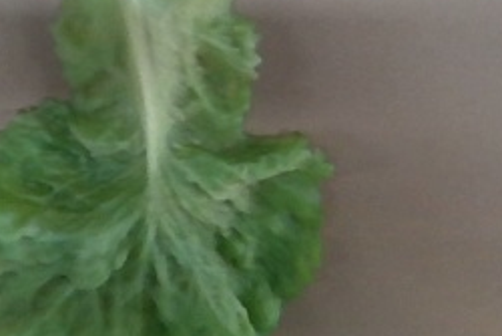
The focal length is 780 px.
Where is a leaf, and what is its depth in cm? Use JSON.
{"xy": [141, 202], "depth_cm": 24.1}
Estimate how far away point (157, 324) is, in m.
0.252
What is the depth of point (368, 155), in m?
0.255
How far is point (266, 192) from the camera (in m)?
0.249
